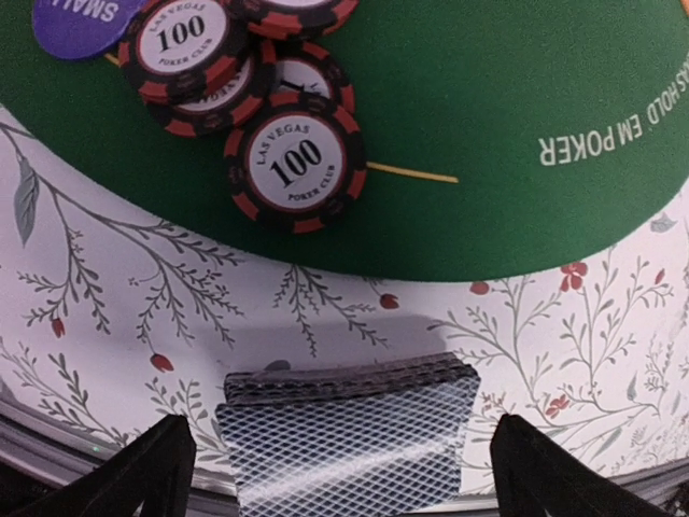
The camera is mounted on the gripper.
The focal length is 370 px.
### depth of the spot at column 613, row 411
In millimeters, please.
The camera is separated from the spot at column 613, row 411 by 177 millimeters.

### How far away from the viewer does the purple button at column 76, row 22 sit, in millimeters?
The range from the camera to the purple button at column 76, row 22 is 78 millimeters.

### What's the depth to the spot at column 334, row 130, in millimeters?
The camera sees the spot at column 334, row 130 at a depth of 97 millimeters.

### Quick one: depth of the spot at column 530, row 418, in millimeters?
From where the picture was taken, the spot at column 530, row 418 is about 159 millimeters away.

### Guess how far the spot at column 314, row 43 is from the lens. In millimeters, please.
In this image, the depth of the spot at column 314, row 43 is roughly 99 millimeters.

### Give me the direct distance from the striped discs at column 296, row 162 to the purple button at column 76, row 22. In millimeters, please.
The striped discs at column 296, row 162 and the purple button at column 76, row 22 sit about 87 millimeters from each other.

